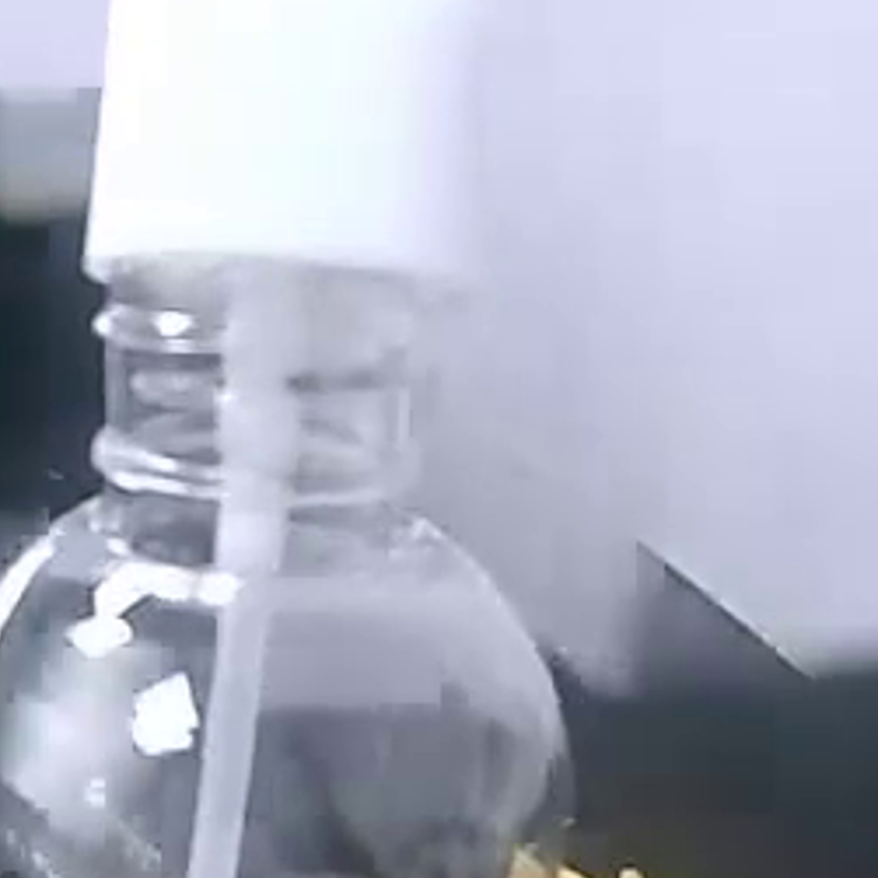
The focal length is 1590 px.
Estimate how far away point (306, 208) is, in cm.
8.6
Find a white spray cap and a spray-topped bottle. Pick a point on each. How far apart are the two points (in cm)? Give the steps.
White spray cap: at (285, 78), depth ≈ 8.5 cm
Spray-topped bottle: at (246, 743), depth ≈ 9.2 cm
Offset in the image plane ≈ 3.6 cm
Depth offset = 9.2 − 8.5 = 0.7 cm
Total distance = √(offset in the image plane² + depth offset²) = √(3.6² + 0.7²) = 3.7 cm
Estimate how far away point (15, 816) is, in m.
0.097
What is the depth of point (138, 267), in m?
0.090
